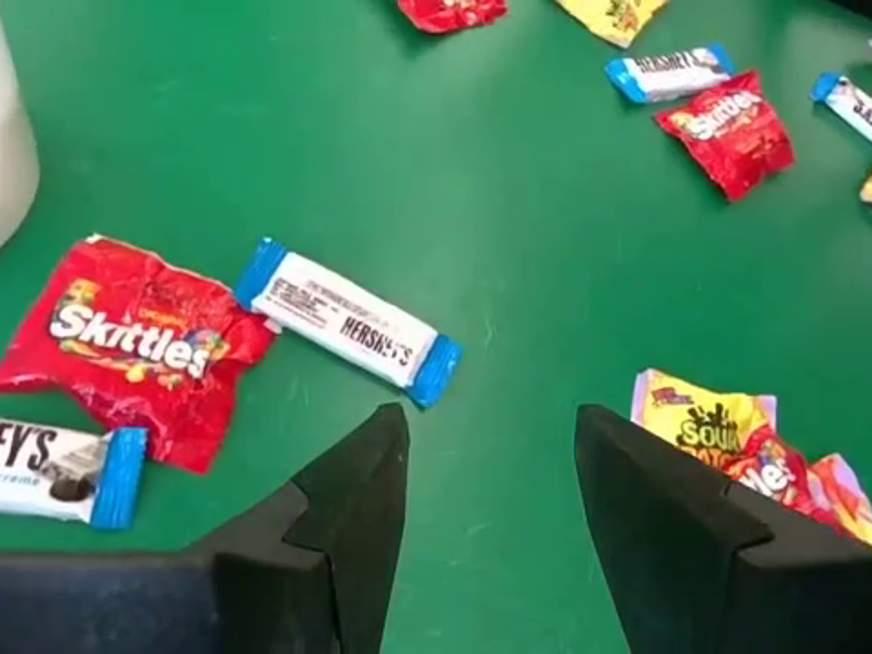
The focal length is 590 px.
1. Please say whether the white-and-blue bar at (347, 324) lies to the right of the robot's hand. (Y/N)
N
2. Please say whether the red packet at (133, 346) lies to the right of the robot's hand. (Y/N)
N
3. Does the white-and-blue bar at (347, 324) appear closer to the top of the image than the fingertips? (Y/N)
Y
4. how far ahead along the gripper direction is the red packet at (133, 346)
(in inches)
4.1
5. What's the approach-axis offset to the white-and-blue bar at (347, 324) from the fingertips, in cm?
13.2
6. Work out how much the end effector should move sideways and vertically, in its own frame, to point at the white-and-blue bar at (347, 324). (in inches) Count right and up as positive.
-2.0, -1.0
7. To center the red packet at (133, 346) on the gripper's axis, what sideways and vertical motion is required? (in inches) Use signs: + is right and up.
-4.9, -0.9
